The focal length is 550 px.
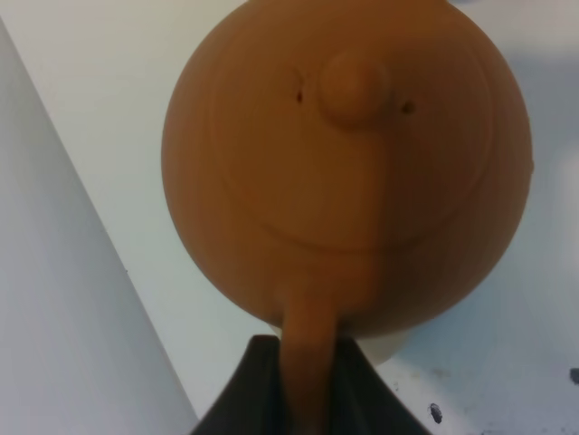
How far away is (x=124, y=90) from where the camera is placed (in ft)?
1.10

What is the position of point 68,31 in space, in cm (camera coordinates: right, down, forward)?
(-14.6, -12.2, 35.7)

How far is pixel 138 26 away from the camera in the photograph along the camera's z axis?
1.010 ft

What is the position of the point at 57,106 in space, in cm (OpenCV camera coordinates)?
(-17.0, -8.2, 39.7)

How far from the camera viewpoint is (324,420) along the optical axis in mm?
99

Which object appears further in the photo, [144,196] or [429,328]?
[144,196]

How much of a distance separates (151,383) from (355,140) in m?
0.37

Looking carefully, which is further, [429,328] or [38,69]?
[38,69]

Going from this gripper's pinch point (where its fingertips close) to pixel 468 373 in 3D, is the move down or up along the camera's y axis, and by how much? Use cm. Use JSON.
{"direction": "down", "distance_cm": 3.6}

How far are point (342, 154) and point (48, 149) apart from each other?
385 millimetres

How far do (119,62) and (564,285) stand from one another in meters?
0.27

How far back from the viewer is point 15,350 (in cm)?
40.7

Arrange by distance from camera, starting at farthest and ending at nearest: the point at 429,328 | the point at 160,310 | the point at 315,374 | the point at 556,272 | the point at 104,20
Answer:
the point at 160,310 → the point at 104,20 → the point at 429,328 → the point at 556,272 → the point at 315,374

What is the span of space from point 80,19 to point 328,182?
0.30 m

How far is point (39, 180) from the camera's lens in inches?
16.85

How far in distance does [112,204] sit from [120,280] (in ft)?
0.22

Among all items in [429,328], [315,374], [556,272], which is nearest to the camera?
[315,374]

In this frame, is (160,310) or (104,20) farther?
(160,310)

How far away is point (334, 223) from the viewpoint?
0.339 ft

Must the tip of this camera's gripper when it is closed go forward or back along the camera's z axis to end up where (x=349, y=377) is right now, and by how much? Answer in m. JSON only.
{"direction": "back", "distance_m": 0.025}

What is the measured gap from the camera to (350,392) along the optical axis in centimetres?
9.4

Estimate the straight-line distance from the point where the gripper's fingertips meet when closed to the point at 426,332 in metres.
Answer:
0.14

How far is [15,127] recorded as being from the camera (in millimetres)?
429

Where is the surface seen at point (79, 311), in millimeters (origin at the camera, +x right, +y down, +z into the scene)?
(-165, 69, 423)

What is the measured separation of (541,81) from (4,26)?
39.7cm

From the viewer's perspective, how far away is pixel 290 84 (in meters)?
0.11

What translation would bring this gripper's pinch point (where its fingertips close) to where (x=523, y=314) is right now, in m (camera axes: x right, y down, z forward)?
(0.085, 0.006, 0.091)
